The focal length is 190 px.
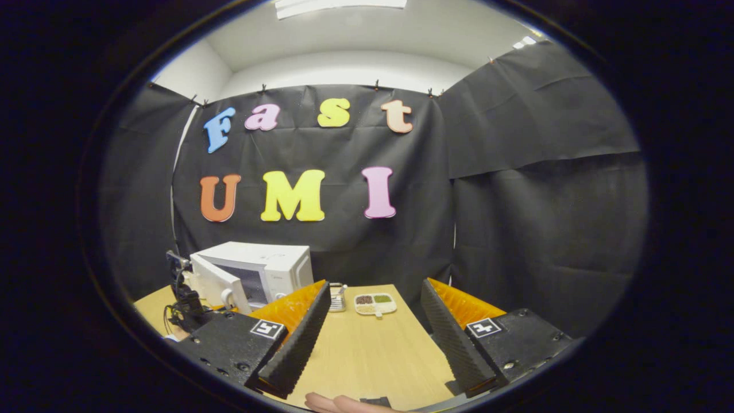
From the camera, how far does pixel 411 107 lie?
3.376 ft

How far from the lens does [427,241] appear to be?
94.4cm

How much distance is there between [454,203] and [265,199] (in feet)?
3.425

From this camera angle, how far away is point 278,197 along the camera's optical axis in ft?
2.990

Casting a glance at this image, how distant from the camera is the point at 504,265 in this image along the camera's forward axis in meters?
0.558

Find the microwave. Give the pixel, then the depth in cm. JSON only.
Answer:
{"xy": [275, 266], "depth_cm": 46.0}

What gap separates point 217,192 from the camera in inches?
33.24

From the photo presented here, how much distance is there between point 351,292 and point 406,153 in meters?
0.852

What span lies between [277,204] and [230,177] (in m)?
0.382

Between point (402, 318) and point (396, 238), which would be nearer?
point (402, 318)

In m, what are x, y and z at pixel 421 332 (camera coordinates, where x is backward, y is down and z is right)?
(-0.419, 0.431, 0.164)

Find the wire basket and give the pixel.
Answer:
[337, 296]

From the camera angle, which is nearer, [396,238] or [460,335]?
[460,335]

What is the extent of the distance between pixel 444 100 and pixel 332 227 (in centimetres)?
118.9

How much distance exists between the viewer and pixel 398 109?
1012mm

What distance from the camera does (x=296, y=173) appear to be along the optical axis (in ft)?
3.054

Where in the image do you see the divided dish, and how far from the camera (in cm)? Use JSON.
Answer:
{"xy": [375, 304], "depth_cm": 61.0}

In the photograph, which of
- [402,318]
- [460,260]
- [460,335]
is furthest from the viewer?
[460,260]

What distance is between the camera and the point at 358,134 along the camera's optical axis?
98.4 centimetres

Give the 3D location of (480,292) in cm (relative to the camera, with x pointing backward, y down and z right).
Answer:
(-64.5, 44.3, 52.1)
